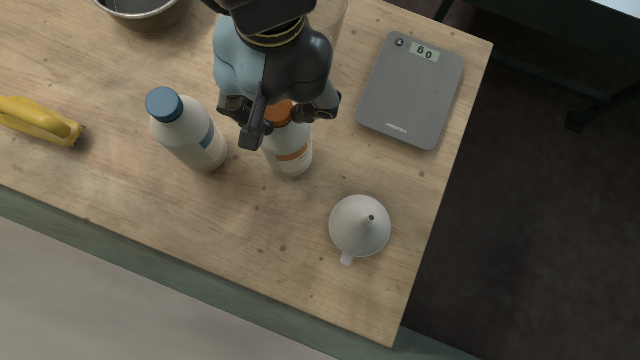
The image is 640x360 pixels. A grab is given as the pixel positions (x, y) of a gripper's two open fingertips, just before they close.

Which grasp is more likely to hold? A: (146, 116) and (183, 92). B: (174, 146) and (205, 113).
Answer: A

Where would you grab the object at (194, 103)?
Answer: [[147, 121], [180, 90]]

